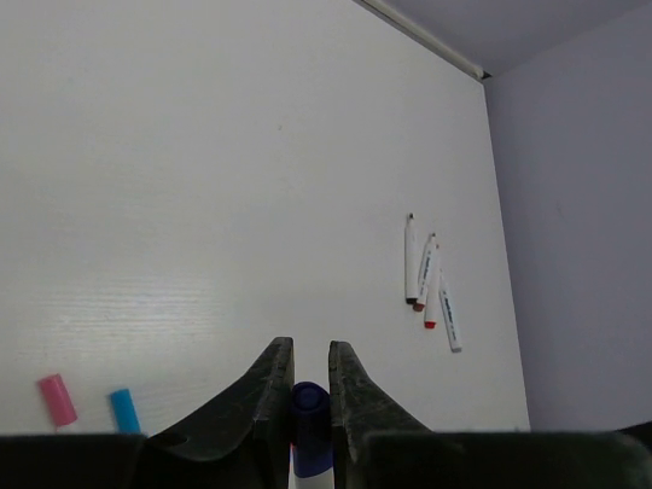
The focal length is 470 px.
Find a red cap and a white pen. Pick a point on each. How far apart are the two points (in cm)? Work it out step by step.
Red cap: pixel (52, 385), depth ≈ 27.7 cm
White pen: pixel (449, 310), depth ≈ 60.1 cm
Gap across the image ≈ 31.8 cm
Depth gap = 60.1 - 27.7 = 32.4 cm
Total distance = √(gap across the image² + depth gap²) = √(31.8² + 32.4²) = 45.4 cm
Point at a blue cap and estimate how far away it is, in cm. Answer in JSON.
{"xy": [122, 401], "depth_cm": 30.4}
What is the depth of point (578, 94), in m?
0.720
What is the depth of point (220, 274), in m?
0.375
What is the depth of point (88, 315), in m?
0.301
